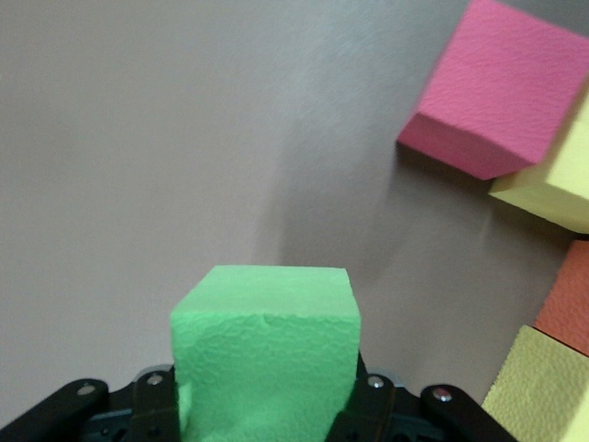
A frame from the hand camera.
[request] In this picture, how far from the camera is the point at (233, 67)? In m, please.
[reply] 0.231 meters
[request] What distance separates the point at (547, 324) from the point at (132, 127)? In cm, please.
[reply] 28.6 centimeters
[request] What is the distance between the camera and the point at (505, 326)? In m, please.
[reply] 0.218 meters
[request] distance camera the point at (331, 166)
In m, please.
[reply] 0.226 meters
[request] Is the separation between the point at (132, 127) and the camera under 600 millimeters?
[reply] yes
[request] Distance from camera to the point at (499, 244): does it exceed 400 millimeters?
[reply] no
